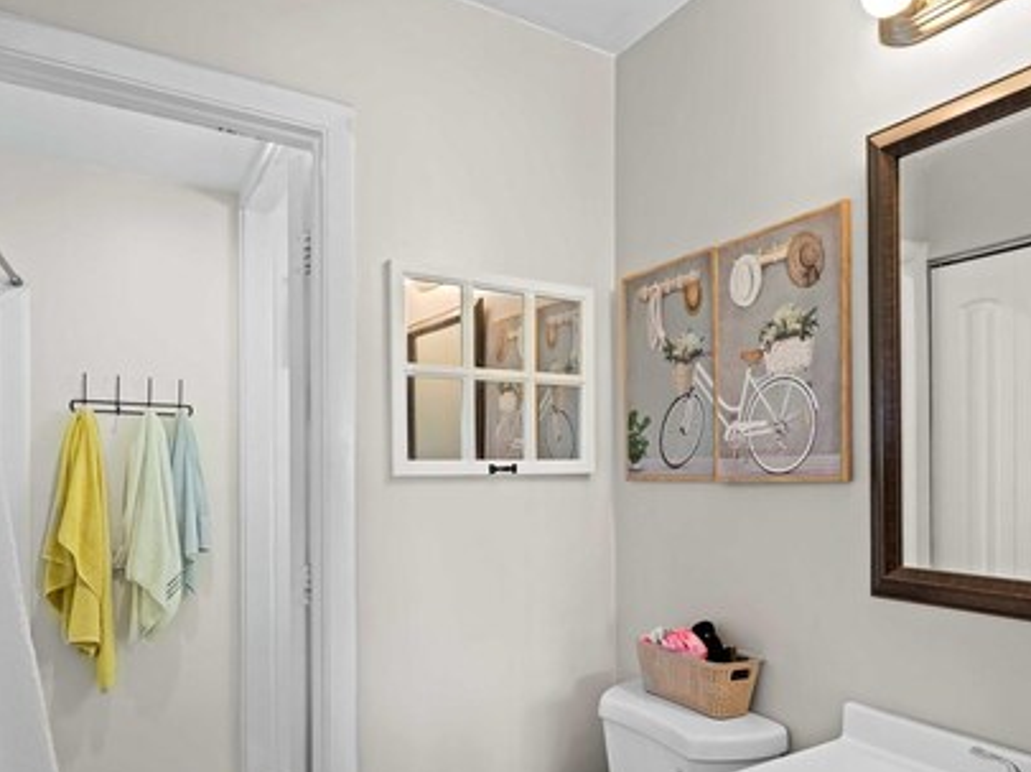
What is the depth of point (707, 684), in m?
1.676
